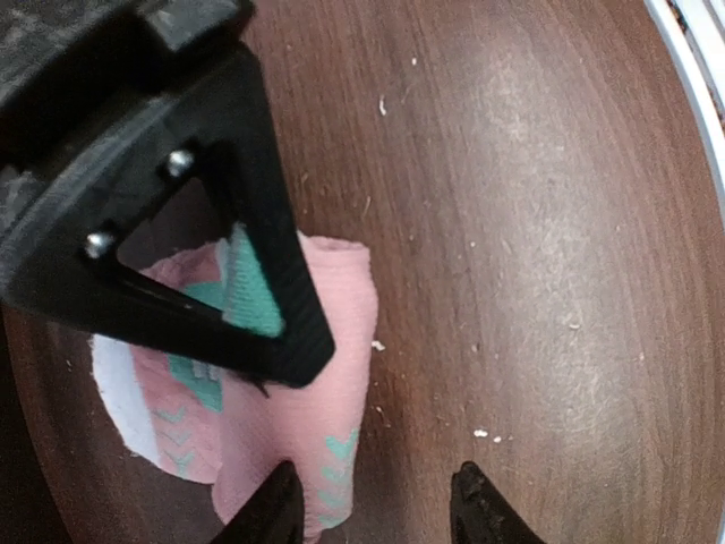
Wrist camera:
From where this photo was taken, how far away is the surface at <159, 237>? Maybe 14.4 cm.
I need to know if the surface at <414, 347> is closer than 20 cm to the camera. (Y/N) Y
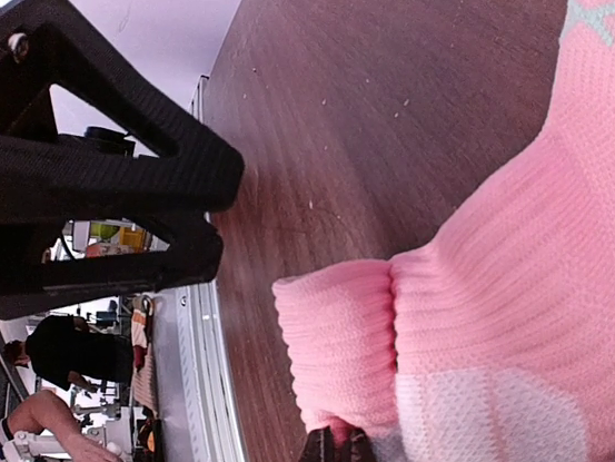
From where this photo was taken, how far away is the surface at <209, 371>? Maybe 27.2 cm.
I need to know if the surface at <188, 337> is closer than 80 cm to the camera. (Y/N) Y
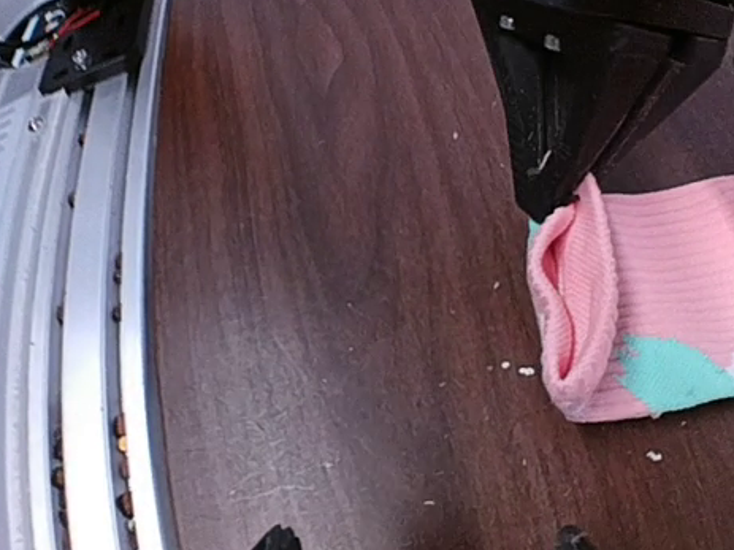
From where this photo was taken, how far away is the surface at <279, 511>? Maybe 15.7 cm.
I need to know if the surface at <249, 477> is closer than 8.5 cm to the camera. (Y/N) N
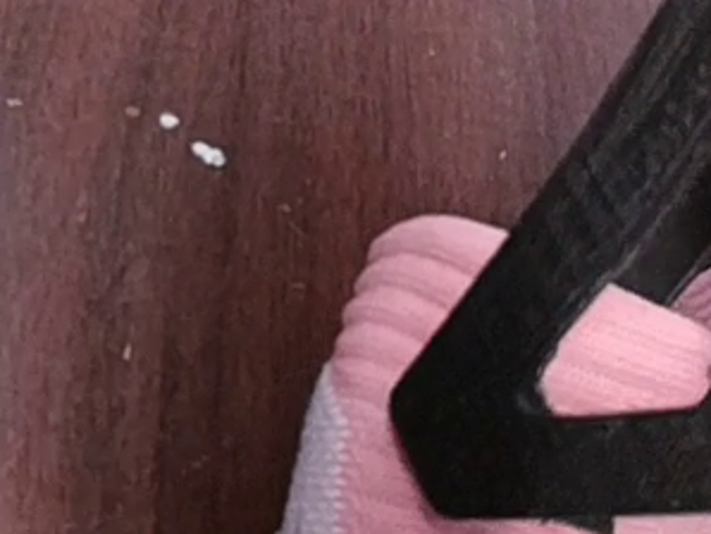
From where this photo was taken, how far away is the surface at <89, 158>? Maybe 10.2 cm.
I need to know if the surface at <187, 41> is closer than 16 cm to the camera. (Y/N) Y
